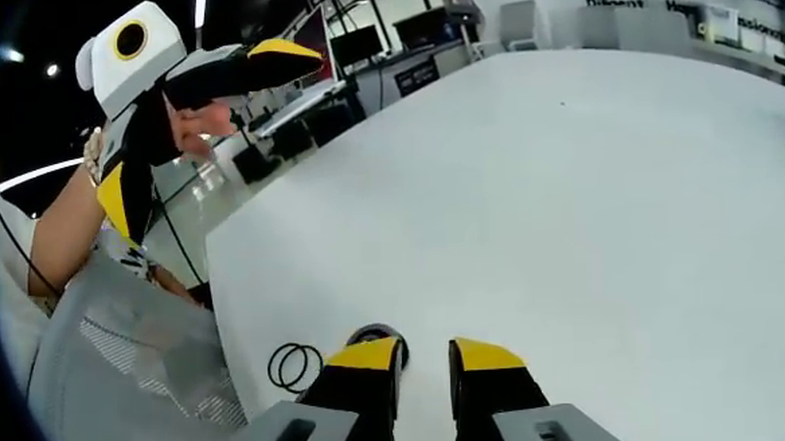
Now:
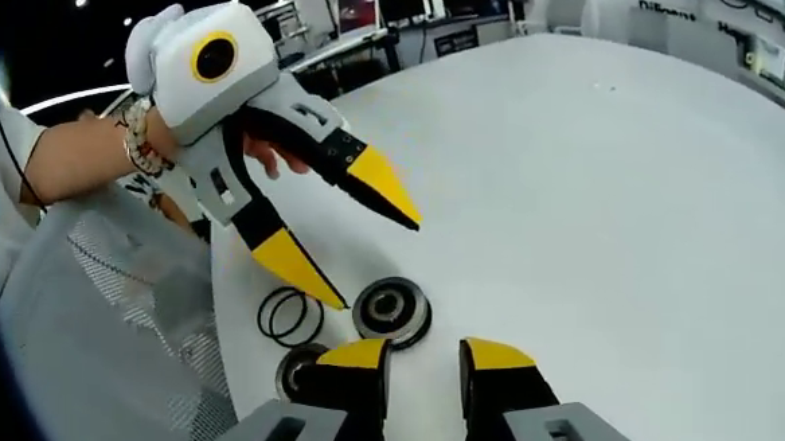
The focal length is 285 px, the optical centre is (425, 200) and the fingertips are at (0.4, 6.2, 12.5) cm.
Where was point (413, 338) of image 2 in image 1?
[402, 366]
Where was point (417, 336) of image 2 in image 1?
[402, 366]
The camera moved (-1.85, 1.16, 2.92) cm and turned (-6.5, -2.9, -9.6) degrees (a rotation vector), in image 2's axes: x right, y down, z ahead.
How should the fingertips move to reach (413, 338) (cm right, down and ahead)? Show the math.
Same point in image 1: (402, 366)
Lens distortion: too large to triangulate
Depth: about 13.5 cm
Right of the camera: about -0.6 cm
Down from the camera: about 7.1 cm
From the fingertips = (right, down, depth) - fingertips = (-0.6, 7.1, 13.5) - (0.4, 6.2, 12.5) = (-1.0, 0.9, 1.0) cm
Would the fingertips close on that exact spot? maybe
